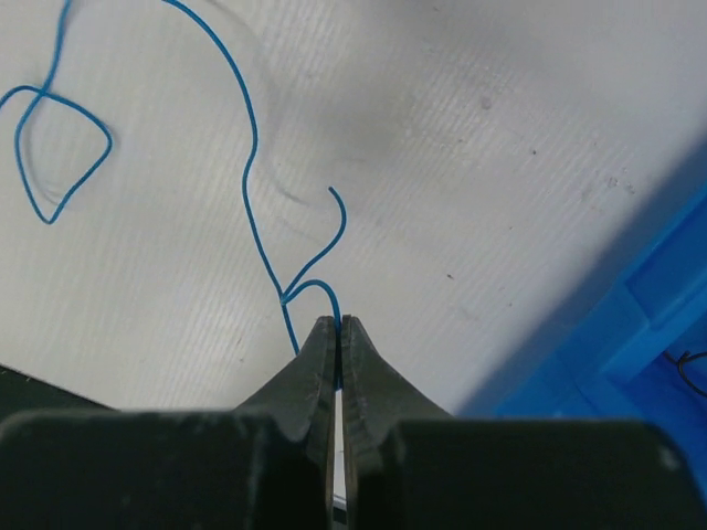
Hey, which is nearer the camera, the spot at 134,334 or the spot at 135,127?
The spot at 135,127
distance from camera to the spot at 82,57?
~19.9 centimetres
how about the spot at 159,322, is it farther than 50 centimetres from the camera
No
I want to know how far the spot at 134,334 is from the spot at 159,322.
~1.8 centimetres
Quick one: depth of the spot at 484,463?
~3.0 centimetres
